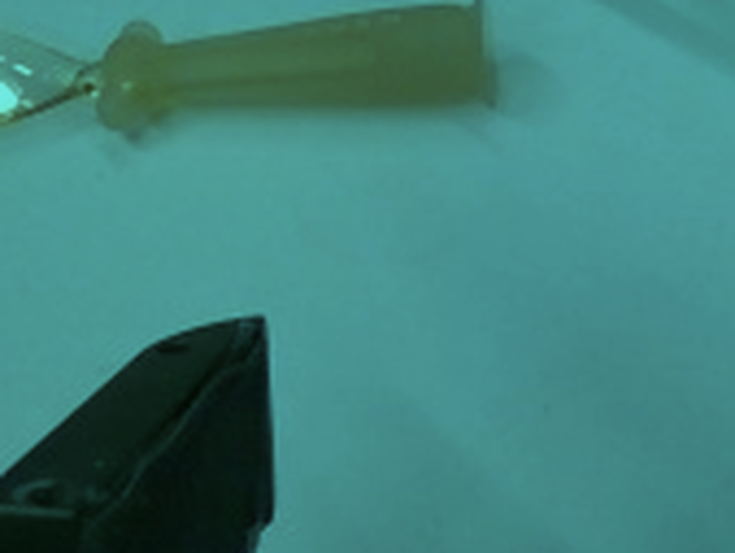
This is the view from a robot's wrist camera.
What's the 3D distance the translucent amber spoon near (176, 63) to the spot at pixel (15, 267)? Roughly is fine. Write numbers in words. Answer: five centimetres
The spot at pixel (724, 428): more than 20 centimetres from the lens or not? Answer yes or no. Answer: no
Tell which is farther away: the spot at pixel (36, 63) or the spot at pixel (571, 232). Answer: the spot at pixel (36, 63)
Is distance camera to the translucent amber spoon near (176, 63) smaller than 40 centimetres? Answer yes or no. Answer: yes
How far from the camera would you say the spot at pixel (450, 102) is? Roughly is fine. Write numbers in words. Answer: nineteen centimetres
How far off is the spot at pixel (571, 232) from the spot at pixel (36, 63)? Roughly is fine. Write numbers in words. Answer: twelve centimetres
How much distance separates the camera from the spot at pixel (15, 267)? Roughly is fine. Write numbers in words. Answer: eighteen centimetres
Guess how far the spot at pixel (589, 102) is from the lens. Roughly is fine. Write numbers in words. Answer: eighteen centimetres
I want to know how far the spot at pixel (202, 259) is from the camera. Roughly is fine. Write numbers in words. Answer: eighteen centimetres
